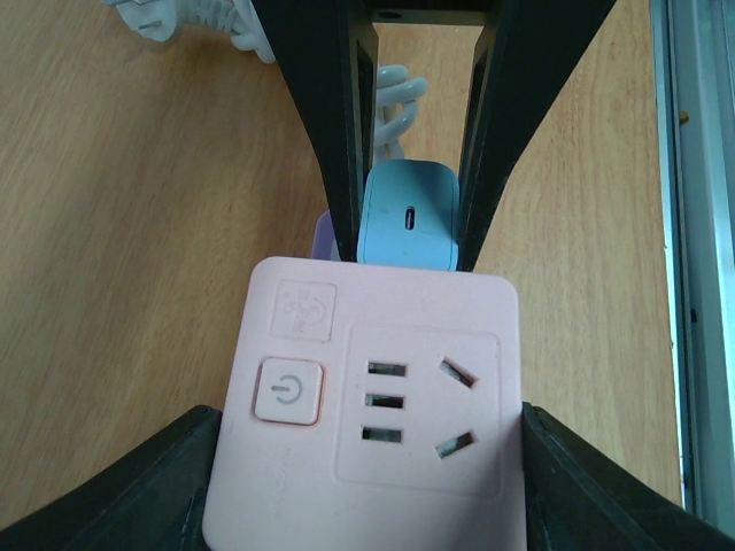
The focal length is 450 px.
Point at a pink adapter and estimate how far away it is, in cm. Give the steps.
Pixel: (371, 429)
Edge pixels: (225, 404), (520, 404)
Apparent size = 520 - 225 = 295 px
True size ≈ 6.0 cm
Depth = focal length * true size / apparent size = 450 * 6.0 / 295 = 9.2 cm
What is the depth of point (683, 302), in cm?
22.7
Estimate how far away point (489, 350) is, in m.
0.094
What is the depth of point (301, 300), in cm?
10.1
